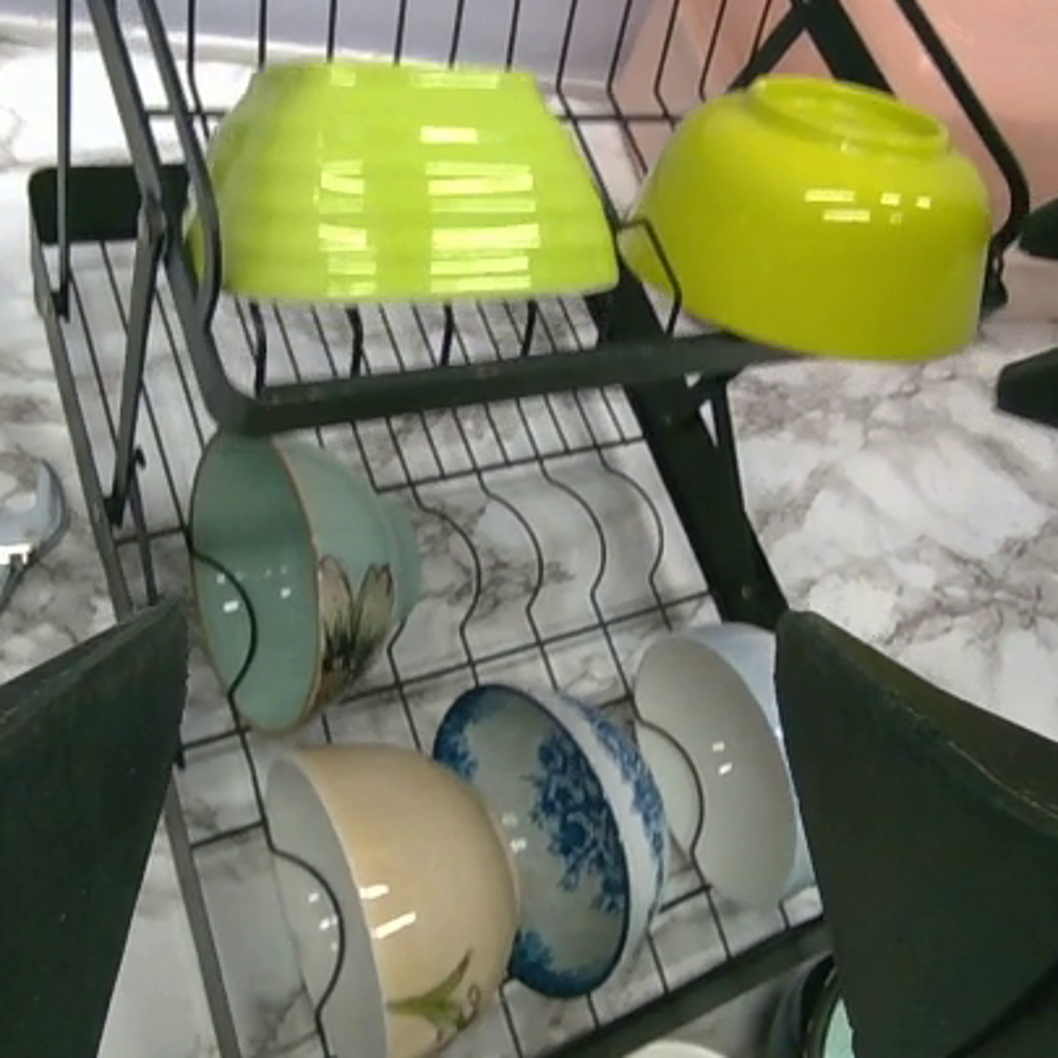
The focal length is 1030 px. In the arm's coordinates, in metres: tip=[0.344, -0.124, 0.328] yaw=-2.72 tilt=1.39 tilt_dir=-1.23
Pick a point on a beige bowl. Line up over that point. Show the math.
Beige bowl: pixel (398, 884)
Spot straight below the gripper: (220, 900)
Error right in the picture: about 0.039 m
Error up in the picture: about -0.009 m
Picture right, in the arm's axes = (cos(yaw), sin(yaw)) = (cos(-2.72), sin(-2.72)) = (-0.912, -0.409)
Picture up, in the arm's axes = (-sin(yaw), cos(yaw)) = (0.409, -0.912)
Move = error right * picture right + error up * picture up = 0.039 * (-0.912, -0.409) + (-0.009) * (0.409, -0.912) = (-0.039, -0.008) m
New position = tip + move = (0.344, -0.124) + (-0.039, -0.008) = (0.305, -0.132) m
Distance to move = sqrt((-0.039)^2 + (-0.008)^2) = 0.040 m
Lined up before the move (within 0.02 m)? 0.040 >= 0.02, so no
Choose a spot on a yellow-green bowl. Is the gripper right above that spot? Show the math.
Yellow-green bowl: pixel (408, 184)
Spot straight below the gripper: (220, 900)
Error right in the picture: about -0.011 m (measured parallel to the ground, though from here the point appears right of the landing spot)
Error up in the picture: about 0.106 m
Picture right, in the arm's axes = (cos(yaw), sin(yaw)) = (cos(-2.72), sin(-2.72)) = (-0.912, -0.409)
Picture up, in the arm's axes = (-sin(yaw), cos(yaw)) = (0.409, -0.912)
Move = error right * picture right + error up * picture up = -0.011 * (-0.912, -0.409) + 0.106 * (0.409, -0.912) = (0.053, -0.092) m
New position = tip + move = (0.344, -0.124) + (0.053, -0.092) = (0.397, -0.216) m
Distance to move = sqrt(0.053^2 + (-0.092)^2) = 0.106 m
Lined up (within 0.02 m)? 0.106 >= 0.02, so no
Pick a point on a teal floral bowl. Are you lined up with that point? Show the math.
Teal floral bowl: pixel (327, 568)
Spot straight below the gripper: (220, 900)
Error right in the picture: about 0.008 m
Error up in the picture: about 0.092 m
Picture right, in the arm's axes = (cos(yaw), sin(yaw)) = (cos(-2.72), sin(-2.72)) = (-0.912, -0.409)
Picture up, in the arm's axes = (-sin(yaw), cos(yaw)) = (0.409, -0.912)
Move = error right * picture right + error up * picture up = 0.008 * (-0.912, -0.409) + 0.092 * (0.409, -0.912) = (0.030, -0.087) m
New position = tip + move = (0.344, -0.124) + (0.030, -0.087) = (0.374, -0.211) m
Distance to move = sqrt(0.030^2 + (-0.087)^2) = 0.092 m
Lined up (within 0.02 m)? 0.092 >= 0.02, so no
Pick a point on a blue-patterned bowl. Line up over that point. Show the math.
Blue-patterned bowl: pixel (565, 785)
Spot straight below the gripper: (220, 900)
Error right in the picture: about 0.111 m
Error up in the picture: about 0.036 m
Picture right, in the arm's axes = (cos(yaw), sin(yaw)) = (cos(-2.72), sin(-2.72)) = (-0.912, -0.409)
Picture up, in the arm's axes = (-sin(yaw), cos(yaw)) = (0.409, -0.912)
Move = error right * picture right + error up * picture up = 0.111 * (-0.912, -0.409) + 0.036 * (0.409, -0.912) = (-0.087, -0.078) m
New position = tip + move = (0.344, -0.124) + (-0.087, -0.078) = (0.257, -0.202) m
Distance to move = sqrt((-0.087)^2 + (-0.078)^2) = 0.117 m
Lined up before the move (within 0.02 m)? 0.117 >= 0.02, so no
